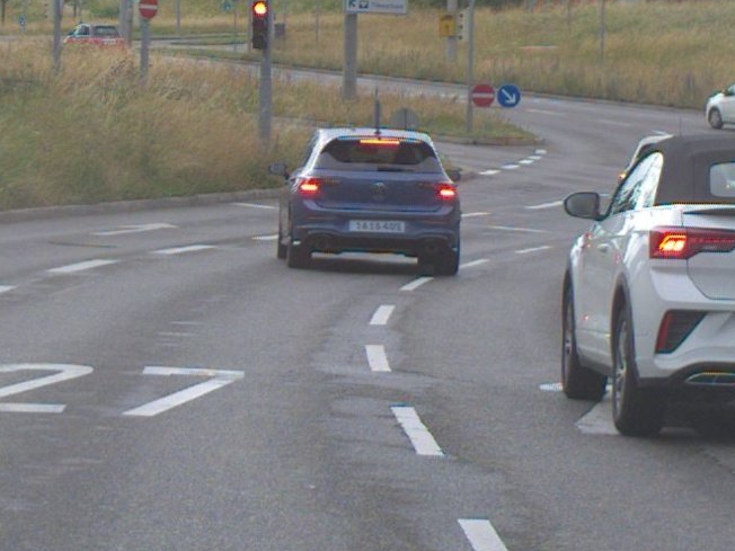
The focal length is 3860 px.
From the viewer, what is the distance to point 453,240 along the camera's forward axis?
1521 inches

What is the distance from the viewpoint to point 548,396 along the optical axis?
22941 mm

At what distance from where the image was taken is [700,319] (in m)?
18.5

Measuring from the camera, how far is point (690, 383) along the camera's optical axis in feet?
60.9

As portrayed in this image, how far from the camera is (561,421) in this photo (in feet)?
68.0

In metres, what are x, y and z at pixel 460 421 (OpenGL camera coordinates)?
(0.48, -0.76, -20.24)

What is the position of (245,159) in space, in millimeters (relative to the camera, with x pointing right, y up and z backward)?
(-1926, 1822, -61079)

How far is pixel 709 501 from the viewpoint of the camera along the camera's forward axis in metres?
16.6

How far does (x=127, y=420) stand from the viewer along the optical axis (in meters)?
19.4

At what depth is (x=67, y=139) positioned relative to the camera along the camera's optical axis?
53.2 meters

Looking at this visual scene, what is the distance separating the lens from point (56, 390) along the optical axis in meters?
21.6
